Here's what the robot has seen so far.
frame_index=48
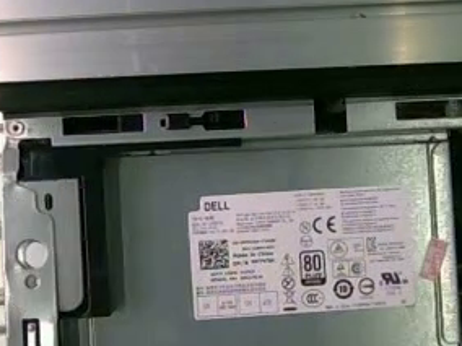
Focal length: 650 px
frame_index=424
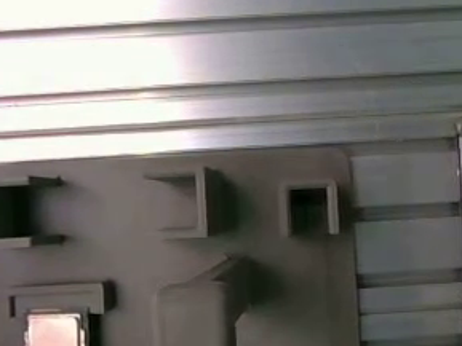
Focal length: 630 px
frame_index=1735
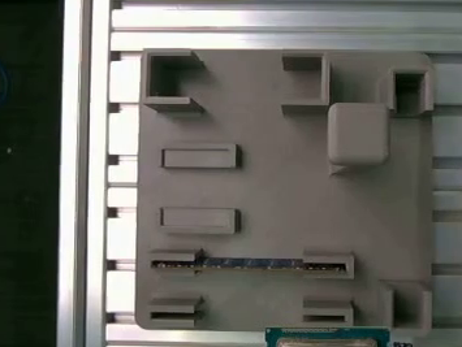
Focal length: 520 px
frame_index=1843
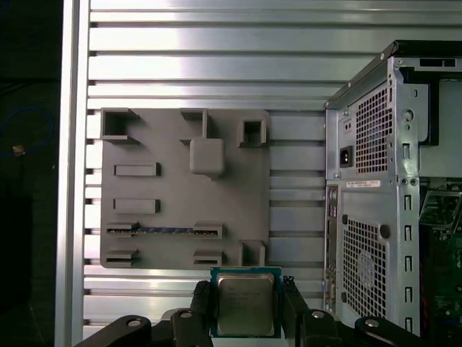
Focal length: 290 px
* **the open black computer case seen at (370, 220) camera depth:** 0.252 m.
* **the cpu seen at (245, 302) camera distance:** 0.150 m.
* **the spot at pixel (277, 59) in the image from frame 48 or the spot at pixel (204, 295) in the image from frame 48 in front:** The spot at pixel (204, 295) in the image from frame 48.
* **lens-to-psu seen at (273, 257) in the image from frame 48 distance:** 0.226 m.
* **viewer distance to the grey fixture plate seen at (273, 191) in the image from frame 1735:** 0.380 m.
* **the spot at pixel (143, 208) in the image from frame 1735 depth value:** 0.394 m.
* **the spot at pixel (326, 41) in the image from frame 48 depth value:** 0.397 m.
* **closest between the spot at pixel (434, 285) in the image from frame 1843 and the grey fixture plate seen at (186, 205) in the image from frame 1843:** The spot at pixel (434, 285) in the image from frame 1843.
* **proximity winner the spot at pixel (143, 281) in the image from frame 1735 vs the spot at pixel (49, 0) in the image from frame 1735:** The spot at pixel (143, 281) in the image from frame 1735.
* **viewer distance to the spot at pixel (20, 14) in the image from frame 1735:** 1.331 m.
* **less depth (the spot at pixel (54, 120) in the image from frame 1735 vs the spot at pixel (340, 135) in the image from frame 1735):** The spot at pixel (340, 135) in the image from frame 1735.
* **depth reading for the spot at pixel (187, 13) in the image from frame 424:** 0.397 m.
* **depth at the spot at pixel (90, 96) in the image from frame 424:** 0.404 m.
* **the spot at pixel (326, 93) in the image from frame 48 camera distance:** 0.219 m.
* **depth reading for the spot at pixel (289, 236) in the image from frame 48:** 0.226 m.
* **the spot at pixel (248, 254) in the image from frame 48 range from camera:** 0.225 m.
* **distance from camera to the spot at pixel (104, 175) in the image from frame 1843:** 0.379 m.
